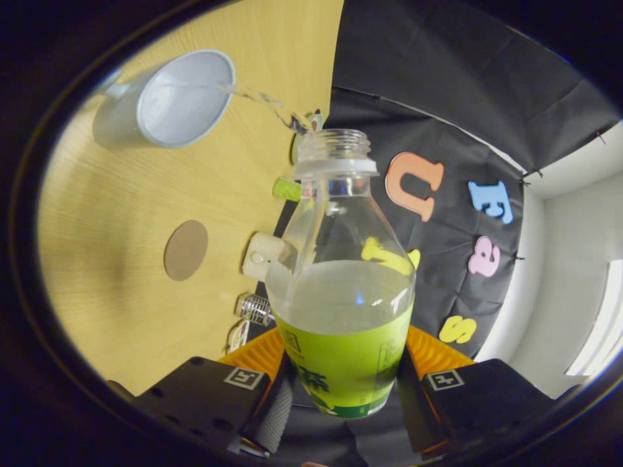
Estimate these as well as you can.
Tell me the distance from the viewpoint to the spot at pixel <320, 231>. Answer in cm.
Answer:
Looks like 7.7 centimeters.
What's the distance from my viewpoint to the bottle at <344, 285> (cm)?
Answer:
It's about 7.0 centimeters away.
